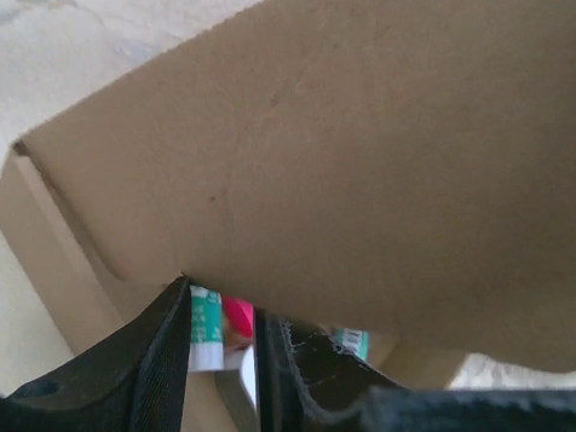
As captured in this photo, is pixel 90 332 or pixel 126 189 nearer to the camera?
pixel 126 189

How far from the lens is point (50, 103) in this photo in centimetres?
24.2

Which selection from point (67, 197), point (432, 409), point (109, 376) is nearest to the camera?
point (432, 409)

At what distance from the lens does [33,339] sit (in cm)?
21.1

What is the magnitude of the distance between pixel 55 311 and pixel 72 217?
2.16 inches

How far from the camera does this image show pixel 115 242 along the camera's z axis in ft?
0.54

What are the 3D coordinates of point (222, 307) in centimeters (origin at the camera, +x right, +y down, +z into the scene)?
(-3.2, 4.4, 25.2)

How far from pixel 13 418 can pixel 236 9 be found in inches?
13.21

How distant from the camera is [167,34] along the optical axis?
0.30m

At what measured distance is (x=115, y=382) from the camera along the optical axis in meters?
0.08

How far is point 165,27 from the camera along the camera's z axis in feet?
0.98

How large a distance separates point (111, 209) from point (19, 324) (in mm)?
89

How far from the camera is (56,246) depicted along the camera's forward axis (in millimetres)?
178

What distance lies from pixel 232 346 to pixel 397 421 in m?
0.22

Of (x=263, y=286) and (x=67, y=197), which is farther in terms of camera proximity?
(x=67, y=197)

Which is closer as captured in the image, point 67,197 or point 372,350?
point 67,197

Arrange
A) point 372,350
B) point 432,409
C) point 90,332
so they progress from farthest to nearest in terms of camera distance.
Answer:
point 372,350 → point 90,332 → point 432,409

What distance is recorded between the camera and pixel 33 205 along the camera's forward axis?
0.18 metres

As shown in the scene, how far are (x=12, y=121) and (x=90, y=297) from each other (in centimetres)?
10.4

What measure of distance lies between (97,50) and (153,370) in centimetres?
22.6

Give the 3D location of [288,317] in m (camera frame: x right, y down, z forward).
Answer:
(0.000, 0.023, 0.120)

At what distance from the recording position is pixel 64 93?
0.813 ft

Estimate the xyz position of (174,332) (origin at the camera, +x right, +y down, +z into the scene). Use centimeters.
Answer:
(-2.4, 2.5, 11.0)
